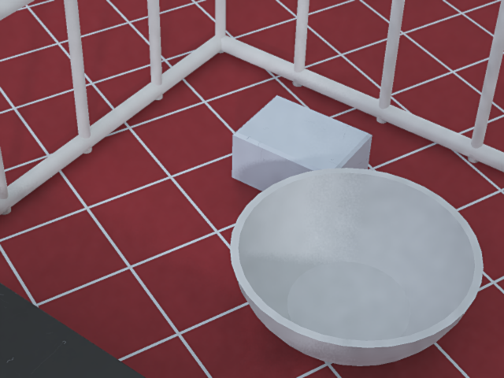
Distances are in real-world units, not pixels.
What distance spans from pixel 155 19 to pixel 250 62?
0.221 feet

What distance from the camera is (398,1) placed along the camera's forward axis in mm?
445

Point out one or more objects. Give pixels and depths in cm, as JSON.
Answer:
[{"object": "block", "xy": [294, 144], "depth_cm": 43.3}]

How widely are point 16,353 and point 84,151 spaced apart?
0.154 m

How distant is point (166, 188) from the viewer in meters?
0.450

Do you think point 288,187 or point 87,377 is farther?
point 288,187

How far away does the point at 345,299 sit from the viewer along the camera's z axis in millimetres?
398

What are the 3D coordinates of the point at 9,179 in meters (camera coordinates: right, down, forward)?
(-0.106, -0.004, 0.452)

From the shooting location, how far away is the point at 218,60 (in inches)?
20.63

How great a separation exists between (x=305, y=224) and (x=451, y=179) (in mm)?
85

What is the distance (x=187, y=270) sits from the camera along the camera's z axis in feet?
1.357

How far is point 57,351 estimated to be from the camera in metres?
0.324

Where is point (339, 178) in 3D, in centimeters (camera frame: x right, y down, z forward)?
(3.5, -0.4, 40.9)

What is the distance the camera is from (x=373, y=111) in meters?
0.486

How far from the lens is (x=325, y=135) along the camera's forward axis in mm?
438

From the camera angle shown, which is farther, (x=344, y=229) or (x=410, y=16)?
(x=410, y=16)

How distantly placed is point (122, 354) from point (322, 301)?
0.079m

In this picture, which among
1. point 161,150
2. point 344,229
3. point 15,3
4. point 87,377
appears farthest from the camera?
point 161,150
